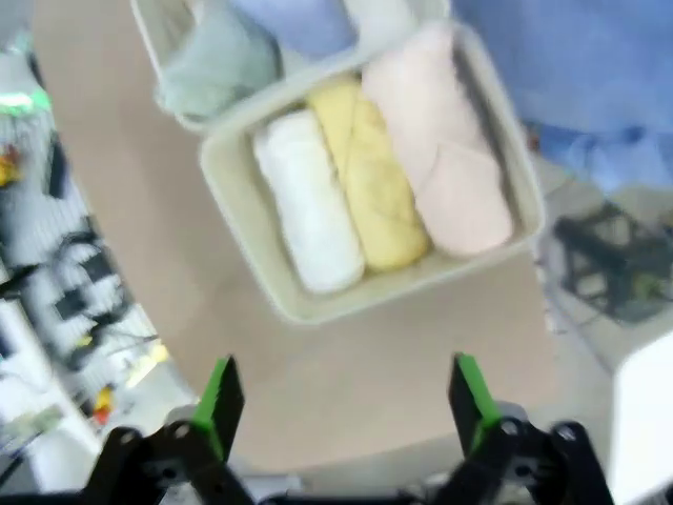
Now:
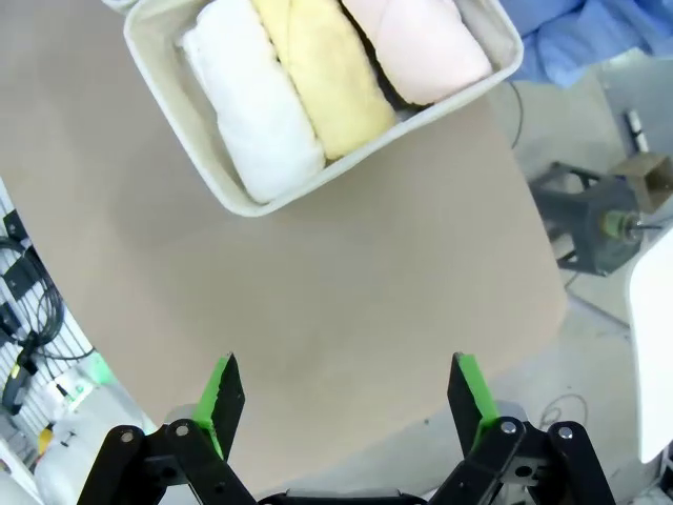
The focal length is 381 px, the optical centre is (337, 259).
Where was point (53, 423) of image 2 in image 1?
[114, 385]
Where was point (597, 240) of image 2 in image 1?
[624, 294]
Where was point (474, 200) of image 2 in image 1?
[489, 296]
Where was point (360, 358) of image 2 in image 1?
[373, 394]
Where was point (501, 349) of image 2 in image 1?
hidden
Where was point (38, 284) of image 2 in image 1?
[116, 276]
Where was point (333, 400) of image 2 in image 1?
[348, 419]
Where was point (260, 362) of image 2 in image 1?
[296, 384]
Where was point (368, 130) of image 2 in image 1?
[402, 255]
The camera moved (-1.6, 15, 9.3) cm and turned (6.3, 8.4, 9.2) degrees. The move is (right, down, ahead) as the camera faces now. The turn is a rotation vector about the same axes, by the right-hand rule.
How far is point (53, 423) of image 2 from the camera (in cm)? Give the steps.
In image 1: (114, 385)
Lens distortion: too large to triangulate
Depth: about 60.3 cm
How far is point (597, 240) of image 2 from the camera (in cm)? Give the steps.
In image 1: (624, 294)
Lens distortion: too large to triangulate
Depth: about 100.2 cm
